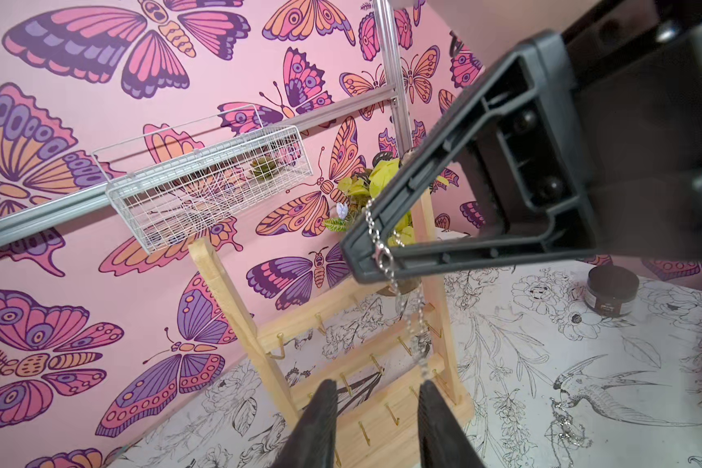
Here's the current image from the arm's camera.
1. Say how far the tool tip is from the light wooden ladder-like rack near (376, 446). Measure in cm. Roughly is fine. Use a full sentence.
The gap between the jaw tips and the light wooden ladder-like rack is about 32 cm.
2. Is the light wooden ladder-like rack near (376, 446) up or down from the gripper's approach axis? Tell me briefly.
It's down.
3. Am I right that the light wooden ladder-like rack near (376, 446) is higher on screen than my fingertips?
No.
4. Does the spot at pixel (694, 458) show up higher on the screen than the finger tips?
No.
